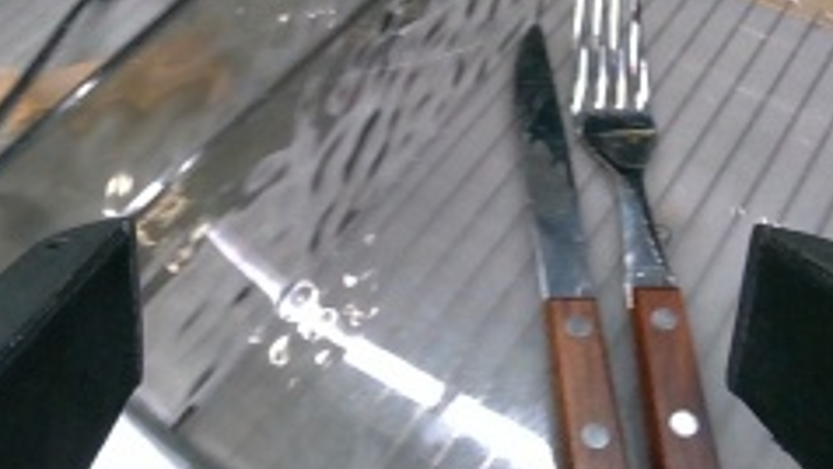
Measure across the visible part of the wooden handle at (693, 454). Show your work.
Physical size ≈ 1.4 cm
Opposite edges: (654, 463), (716, 450)
Size in the image = √((716 - 654)² + (463 - 450)²) = 63 px
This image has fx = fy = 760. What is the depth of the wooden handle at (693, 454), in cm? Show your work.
Distance = focal length · physical size / size in the image = 760 · 1.4 / 63 = 16.9 cm
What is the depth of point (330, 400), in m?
0.198
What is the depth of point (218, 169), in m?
0.159
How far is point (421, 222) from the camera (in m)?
0.226
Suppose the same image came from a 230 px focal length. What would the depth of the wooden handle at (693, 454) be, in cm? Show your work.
Distance = focal length · physical size / size in the image = 230 · 1.4 / 63 = 5.1 cm
